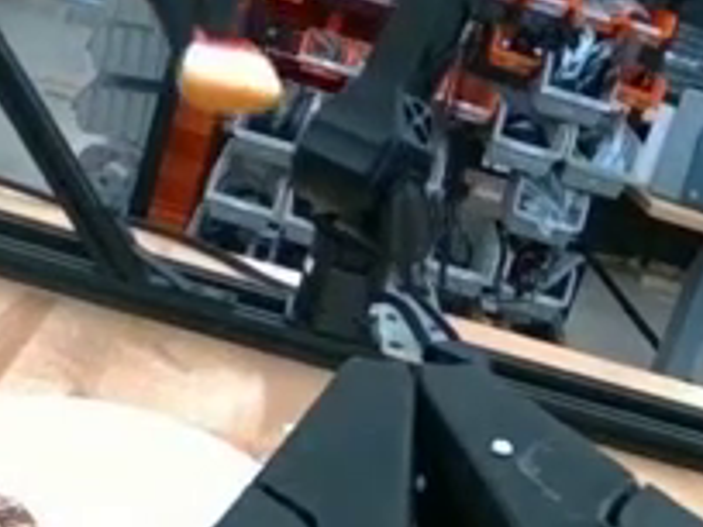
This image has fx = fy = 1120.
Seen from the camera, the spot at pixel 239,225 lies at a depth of 91.9 in.
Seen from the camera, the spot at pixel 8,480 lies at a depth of 18.3 in.
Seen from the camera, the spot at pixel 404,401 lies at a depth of 3.5 in.
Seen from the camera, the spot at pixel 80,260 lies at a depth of 28.4 in.
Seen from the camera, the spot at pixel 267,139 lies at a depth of 90.4 in.
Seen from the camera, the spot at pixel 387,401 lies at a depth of 3.5 in.
